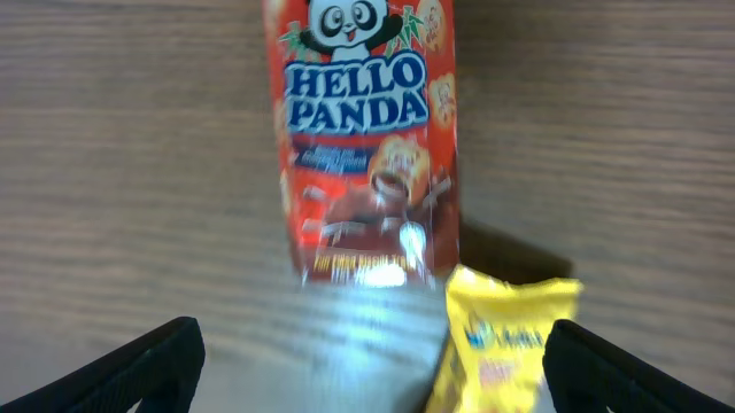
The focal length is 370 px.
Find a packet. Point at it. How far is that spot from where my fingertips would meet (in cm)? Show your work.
Where the fingertips would meet: at (366, 338), depth ≈ 9.5 cm
Packet: at (361, 52), depth ≈ 12.4 cm
Forward = object depth - fingertip depth = 12.4 - 9.5 = 2.9 cm
Right of the fingertips ≈ -0.2 cm
Down from the fingertips ≈ -8.5 cm
Total distance = √(forward² + right² + down²) = √(2.9² + (-0.2)² + (-8.5)²) = 9.0 cm
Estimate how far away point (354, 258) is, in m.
0.146
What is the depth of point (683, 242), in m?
0.173
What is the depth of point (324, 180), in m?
0.137
